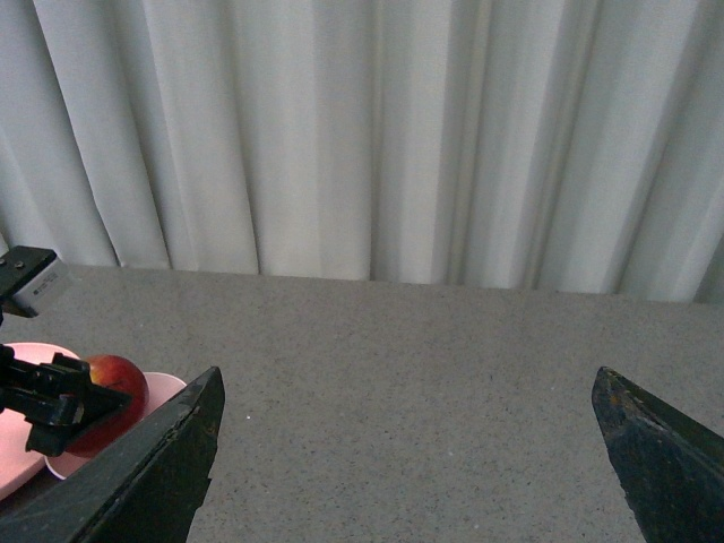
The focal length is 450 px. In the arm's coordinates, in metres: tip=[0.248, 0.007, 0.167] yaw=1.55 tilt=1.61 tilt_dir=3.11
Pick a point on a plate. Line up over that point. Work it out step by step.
Plate: pixel (164, 385)
Spot straight below the gripper: below the image
Gap right in the image ≈ -0.208 m
Gap up in the image ≈ 0.265 m
Image right, in the arm's axes = (cos(yaw), sin(yaw)) = (cos(1.55), sin(1.55)) = (0.021, 1.000)
Image up, in the arm's axes = (-sin(yaw), cos(yaw)) = (-1.000, 0.021)
Move = gap right * image right + gap up * image up = -0.208 * (0.021, 1.000) + 0.265 * (-1.000, 0.021) = (-0.269, -0.202) m
New position = tip + move = (0.248, 0.007) + (-0.269, -0.202) = (-0.021, -0.195) m
Distance to move = sqrt((-0.269)^2 + (-0.202)^2) = 0.336 m
Already lined up (within 0.02 m)? 0.336 >= 0.02, so no
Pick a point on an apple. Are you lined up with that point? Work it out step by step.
Apple: pixel (114, 372)
Spot straight below the gripper: below the image
Gap right in the image ≈ -0.220 m
Gap up in the image ≈ 0.218 m
Image right, in the arm's axes = (cos(yaw), sin(yaw)) = (cos(1.55), sin(1.55)) = (0.021, 1.000)
Image up, in the arm's axes = (-sin(yaw), cos(yaw)) = (-1.000, 0.021)
Move = gap right * image right + gap up * image up = -0.220 * (0.021, 1.000) + 0.218 * (-1.000, 0.021) = (-0.223, -0.215) m
New position = tip + move = (0.248, 0.007) + (-0.223, -0.215) = (0.025, -0.208) m
Distance to move = sqrt((-0.223)^2 + (-0.215)^2) = 0.310 m
Lined up (within 0.02 m)? 0.310 >= 0.02, so no
